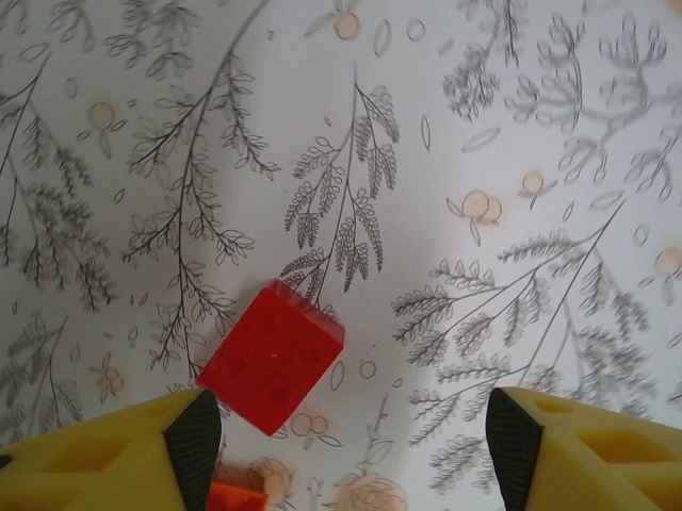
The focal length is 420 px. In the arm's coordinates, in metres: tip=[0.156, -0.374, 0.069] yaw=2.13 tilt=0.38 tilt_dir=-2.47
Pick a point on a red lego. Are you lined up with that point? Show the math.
Red lego: pixel (282, 345)
Where the gripper would land: (358, 341)
Error right in the image ≈ -0.023 m
Error up in the image ≈ 0.004 m
Image right, in the arm's axes = (cos(yaw), sin(yaw)) = (cos(2.13), sin(2.13)) = (-0.531, 0.848)
Image up, in the arm's axes = (-sin(yaw), cos(yaw)) = (-0.848, -0.531)
Move = error right * image right + error up * image up = -0.023 * (-0.531, 0.848) + 0.004 * (-0.848, -0.531) = (0.009, -0.022) m
New position = tip + move = (0.156, -0.374) + (0.009, -0.022) = (0.165, -0.396) m
Distance to move = sqrt(0.009^2 + (-0.022)^2) = 0.024 m
Lined up (within 0.02 m)? 0.024 >= 0.02, so no
